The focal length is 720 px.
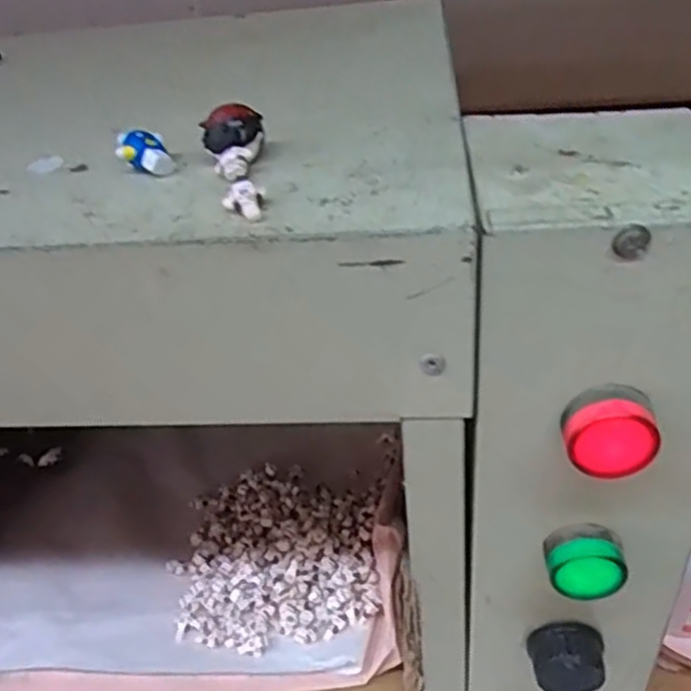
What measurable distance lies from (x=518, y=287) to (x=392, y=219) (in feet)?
0.136

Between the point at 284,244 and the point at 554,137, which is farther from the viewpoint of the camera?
the point at 554,137

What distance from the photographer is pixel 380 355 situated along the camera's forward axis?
22.7 centimetres

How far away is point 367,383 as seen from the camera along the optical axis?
0.234 meters

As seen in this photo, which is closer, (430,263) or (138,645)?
(430,263)

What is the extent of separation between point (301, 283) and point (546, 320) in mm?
74

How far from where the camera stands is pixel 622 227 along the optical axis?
194mm

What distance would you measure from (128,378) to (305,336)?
61 millimetres

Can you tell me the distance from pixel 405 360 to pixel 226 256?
6.4 cm

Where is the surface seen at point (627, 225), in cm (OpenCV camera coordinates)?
(7.5, -3.2, 19.3)

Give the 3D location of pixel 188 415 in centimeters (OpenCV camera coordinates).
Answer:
(-5.3, 2.4, 24.5)

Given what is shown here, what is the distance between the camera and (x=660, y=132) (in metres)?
0.238

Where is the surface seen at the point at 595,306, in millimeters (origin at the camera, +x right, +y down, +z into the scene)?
(73, -11, 210)

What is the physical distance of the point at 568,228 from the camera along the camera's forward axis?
19.5 cm

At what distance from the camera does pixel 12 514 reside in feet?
1.582

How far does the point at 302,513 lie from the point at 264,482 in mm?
52

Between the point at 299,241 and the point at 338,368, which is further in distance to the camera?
the point at 338,368

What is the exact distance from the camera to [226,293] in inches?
8.44

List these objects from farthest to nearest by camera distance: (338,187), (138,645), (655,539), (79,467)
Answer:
(79,467)
(138,645)
(655,539)
(338,187)

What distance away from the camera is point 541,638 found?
0.304 meters

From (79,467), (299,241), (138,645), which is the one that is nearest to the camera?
(299,241)

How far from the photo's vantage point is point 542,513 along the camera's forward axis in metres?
0.264

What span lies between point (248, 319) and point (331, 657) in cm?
23.0
